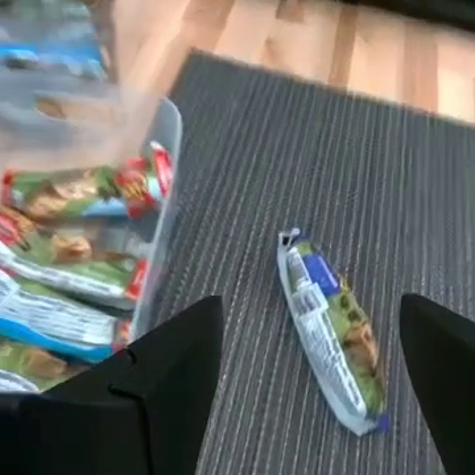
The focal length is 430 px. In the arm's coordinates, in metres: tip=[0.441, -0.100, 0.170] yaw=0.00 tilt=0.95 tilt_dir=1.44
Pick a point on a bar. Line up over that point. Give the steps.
Bar: pixel (331, 329)
Going straight down, the gripper lands at: (242, 434)
Offset right in the picture ≈ 0.051 m
Offset up in the picture ≈ 0.059 m
Picture right, in the arm's axes = (cos(yaw), sin(yaw)) = (cos(0.00), sin(0.00)) = (1.000, 0.000)
Picture up, in the arm's axes = (-sin(yaw), cos(yaw)) = (0.000, 1.000)
Move = offset right × picture right + offset up × picture up = 0.051 × (1.000, 0.000) + 0.059 × (0.000, 1.000) = (0.051, 0.059) m
Target = tip + move = (0.441, -0.100) + (0.051, 0.059) = (0.492, -0.041) m
Length of the move = √(0.051² + 0.059²) = 0.078 m
Lined up to begin with (within 0.02 m)? 0.078 ≥ 0.02, so no
